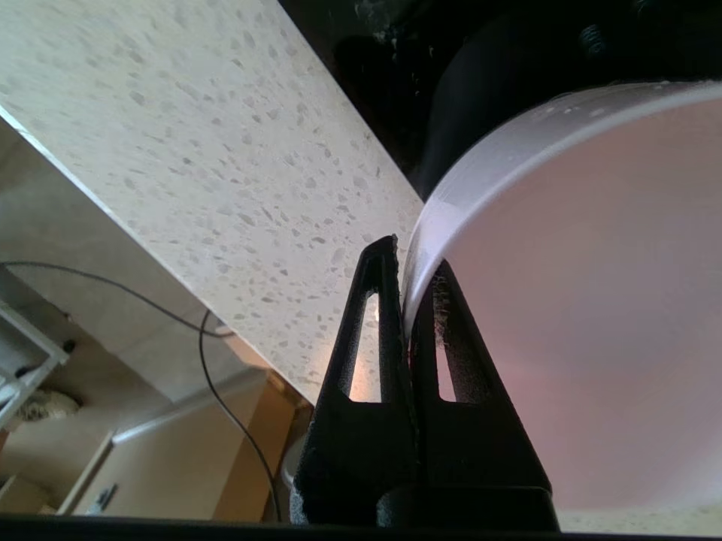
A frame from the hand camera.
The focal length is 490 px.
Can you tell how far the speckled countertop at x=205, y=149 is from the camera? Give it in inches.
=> 6.0 inches or so.
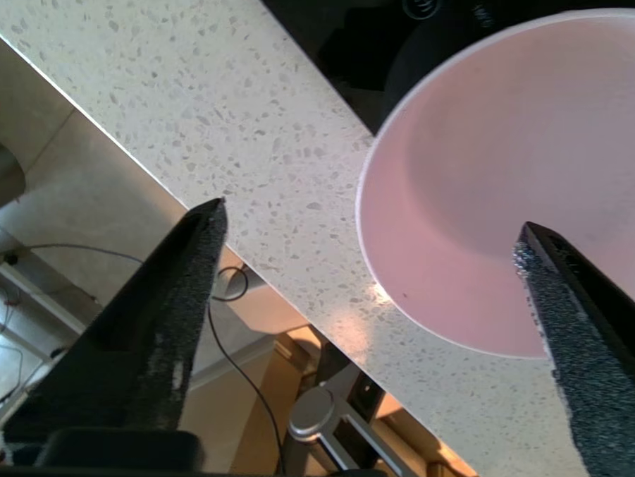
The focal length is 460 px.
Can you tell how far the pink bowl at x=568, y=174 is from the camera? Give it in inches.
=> 7.1 inches or so.
